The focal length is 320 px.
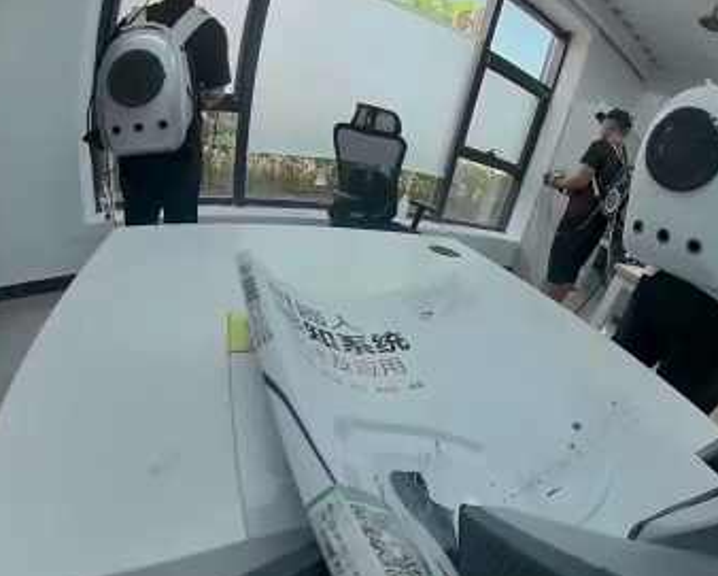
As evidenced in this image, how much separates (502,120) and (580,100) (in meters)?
0.795

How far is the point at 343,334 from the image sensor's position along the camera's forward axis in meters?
0.211

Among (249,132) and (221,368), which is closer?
(221,368)

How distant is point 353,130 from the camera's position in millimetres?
1922

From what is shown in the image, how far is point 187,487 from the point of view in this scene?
115 mm

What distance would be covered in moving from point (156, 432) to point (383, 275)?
28.1 cm

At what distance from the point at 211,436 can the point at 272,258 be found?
0.251 meters

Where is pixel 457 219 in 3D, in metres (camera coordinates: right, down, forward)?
(0.916, -0.669, 2.982)

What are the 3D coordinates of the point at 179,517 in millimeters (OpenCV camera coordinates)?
(-77, 86, 102)

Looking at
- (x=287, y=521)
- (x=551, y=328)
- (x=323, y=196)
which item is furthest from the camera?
(x=323, y=196)

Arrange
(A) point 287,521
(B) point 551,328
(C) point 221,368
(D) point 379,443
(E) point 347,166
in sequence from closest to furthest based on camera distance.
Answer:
(A) point 287,521, (D) point 379,443, (C) point 221,368, (B) point 551,328, (E) point 347,166

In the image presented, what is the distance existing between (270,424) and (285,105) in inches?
92.09

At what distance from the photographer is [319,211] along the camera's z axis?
2.359m

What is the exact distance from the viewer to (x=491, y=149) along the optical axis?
2.755m

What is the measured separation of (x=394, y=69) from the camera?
219.3 centimetres

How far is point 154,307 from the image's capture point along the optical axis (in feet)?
0.805

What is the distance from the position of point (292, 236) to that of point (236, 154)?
1918mm

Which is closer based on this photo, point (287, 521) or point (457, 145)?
point (287, 521)

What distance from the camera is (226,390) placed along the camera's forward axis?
17.2 centimetres

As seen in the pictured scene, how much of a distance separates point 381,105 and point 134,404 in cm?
256.3

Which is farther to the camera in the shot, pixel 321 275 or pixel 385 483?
pixel 321 275

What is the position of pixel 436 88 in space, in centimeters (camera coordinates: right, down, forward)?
(54.4, -158.4, 235.4)

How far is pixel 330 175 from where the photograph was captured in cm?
239.3
